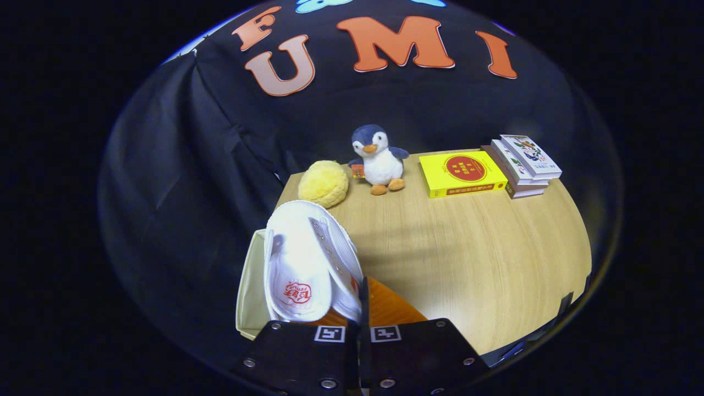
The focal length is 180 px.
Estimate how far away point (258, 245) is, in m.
0.328
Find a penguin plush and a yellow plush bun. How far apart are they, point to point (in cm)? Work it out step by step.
Penguin plush: at (382, 157), depth ≈ 48.0 cm
Yellow plush bun: at (323, 183), depth ≈ 49.0 cm
Difference in the image plane ≈ 18.2 cm
Depth difference = 49.0 − 48.0 = 1.0 cm
Straight-line distance = √(difference in the image plane² + depth difference²) = √(18.2² + 1.0²) = 18.2 cm
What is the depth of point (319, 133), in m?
0.728
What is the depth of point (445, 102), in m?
0.482
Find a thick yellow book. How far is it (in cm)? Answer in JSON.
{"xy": [458, 172], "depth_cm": 47.1}
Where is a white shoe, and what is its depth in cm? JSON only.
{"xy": [311, 263], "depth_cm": 12.4}
